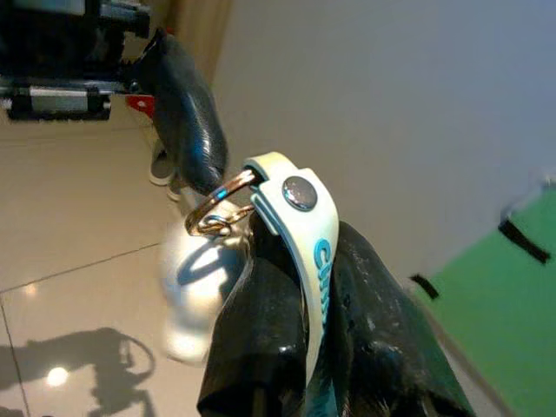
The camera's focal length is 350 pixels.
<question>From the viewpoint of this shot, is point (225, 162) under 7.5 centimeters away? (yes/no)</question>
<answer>no</answer>
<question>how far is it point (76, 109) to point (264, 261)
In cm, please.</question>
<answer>11.8 centimeters</answer>
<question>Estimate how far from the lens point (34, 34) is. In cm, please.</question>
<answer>11.7 centimeters</answer>
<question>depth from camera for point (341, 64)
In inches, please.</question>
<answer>21.7 inches</answer>
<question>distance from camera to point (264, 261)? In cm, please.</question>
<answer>6.9 centimeters</answer>
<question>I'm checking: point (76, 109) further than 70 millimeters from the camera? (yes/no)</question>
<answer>yes</answer>
